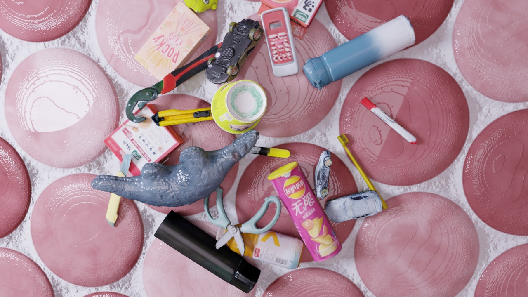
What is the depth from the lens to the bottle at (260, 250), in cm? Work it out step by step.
Edges: (228, 241), (300, 262)
Real size across the line of sight ≈ 16.4 cm
Size in pixels = √((300 − 228)² + (262 − 241)²) = 75 px
Focal length ≈ 380 px
Distance = focal length × real size / size in pixels = 380 × 16.4 / 75 = 83.1 cm
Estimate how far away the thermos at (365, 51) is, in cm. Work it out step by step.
Edges: (306, 78), (412, 27)
Real size across the line of sight ≈ 23.6 cm
Size in pixels = √((412 − 306)² + (78 − 27)²) = 118 px
Distance = focal length × real size / size in pixels = 380 × 23.6 / 118 = 76.0 cm
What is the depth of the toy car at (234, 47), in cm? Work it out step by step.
Edges: (252, 19), (214, 83)
Real size across the line of sight ≈ 15.1 cm
Size in pixels = √((252 − 214)² + (83 − 19)²) = 74 px
Distance = focal length × real size / size in pixels = 380 × 15.1 / 74 = 77.5 cm
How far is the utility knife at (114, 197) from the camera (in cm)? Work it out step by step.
Edges: (126, 153), (109, 224)
Real size across the line of sight ≈ 15.9 cm
Size in pixels = √((126 − 109)² + (224 − 153)²) = 73 px
Distance = focal length × real size / size in pixels = 380 × 15.9 / 73 = 82.8 cm
